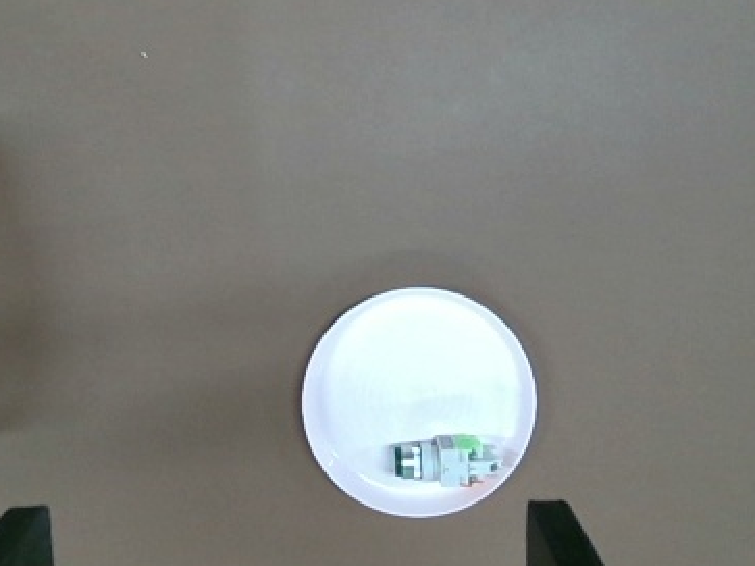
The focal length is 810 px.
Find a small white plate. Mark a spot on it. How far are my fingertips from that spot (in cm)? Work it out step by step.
Where the fingertips would meet: at (290, 519), depth ≈ 16.4 cm
Small white plate: at (419, 363), depth ≈ 64.1 cm
Ahead = object depth - fingertip depth = 64.1 - 16.4 = 47.7 cm
Right of the fingertips ≈ 7.1 cm
Down from the fingertips ≈ 4.9 cm
Total distance = sqrt(ahead^2 + right^2 + down^2) = sqrt(47.7^2 + 7.1^2 + 4.9^2) = 48.5 cm
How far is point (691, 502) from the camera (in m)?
0.65
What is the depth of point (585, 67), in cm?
62.8
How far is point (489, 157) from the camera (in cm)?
63.4
